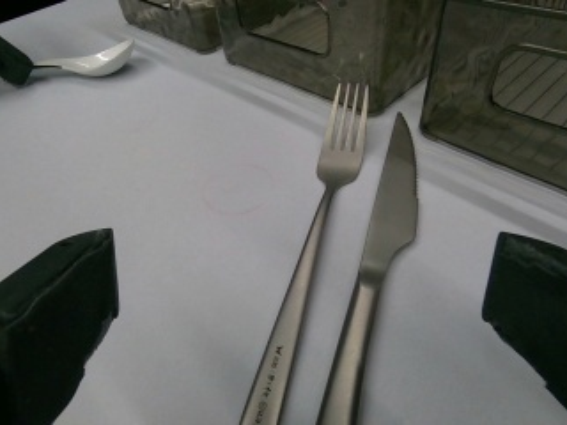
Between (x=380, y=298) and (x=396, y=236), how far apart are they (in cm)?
3.2

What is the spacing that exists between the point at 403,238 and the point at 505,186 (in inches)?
2.50

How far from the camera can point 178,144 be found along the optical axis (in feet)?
0.809

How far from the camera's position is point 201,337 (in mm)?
155

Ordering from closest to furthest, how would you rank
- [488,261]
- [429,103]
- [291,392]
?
1. [291,392]
2. [488,261]
3. [429,103]

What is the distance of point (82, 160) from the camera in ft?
0.806

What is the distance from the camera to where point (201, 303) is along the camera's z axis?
6.52 inches

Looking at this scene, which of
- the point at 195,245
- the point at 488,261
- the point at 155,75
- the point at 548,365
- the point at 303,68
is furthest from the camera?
the point at 155,75

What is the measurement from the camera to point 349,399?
0.438 ft

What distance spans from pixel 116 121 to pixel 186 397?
209 mm

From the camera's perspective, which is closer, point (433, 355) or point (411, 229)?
point (433, 355)

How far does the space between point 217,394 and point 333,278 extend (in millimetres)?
66

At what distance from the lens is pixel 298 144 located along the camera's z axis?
23.3cm

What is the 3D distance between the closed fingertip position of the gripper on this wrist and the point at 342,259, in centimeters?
6.8

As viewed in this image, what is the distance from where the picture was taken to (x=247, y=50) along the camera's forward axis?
289 millimetres

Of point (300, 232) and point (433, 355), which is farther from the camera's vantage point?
point (300, 232)

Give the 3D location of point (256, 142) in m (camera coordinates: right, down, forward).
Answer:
(-0.017, -0.043, 0.239)

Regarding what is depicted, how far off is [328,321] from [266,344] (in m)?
0.026

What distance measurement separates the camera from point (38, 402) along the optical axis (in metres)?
0.059

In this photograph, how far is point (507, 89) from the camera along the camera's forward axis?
0.792 ft

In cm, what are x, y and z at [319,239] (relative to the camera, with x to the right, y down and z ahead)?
(1.7, 1.3, 18.1)

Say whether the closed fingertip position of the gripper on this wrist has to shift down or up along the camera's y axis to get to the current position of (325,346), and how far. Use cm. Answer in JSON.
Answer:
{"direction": "down", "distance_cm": 4.5}

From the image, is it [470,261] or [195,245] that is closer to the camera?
[470,261]

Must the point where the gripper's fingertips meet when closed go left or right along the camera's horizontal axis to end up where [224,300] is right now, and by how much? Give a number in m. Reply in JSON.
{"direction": "left", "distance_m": 0.028}

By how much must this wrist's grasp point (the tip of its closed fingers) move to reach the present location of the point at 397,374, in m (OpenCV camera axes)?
(0.038, 0.051, 0.026)

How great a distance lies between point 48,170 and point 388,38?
0.734 feet

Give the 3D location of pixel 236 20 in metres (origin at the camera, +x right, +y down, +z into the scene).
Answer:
(-0.034, -0.140, 0.277)
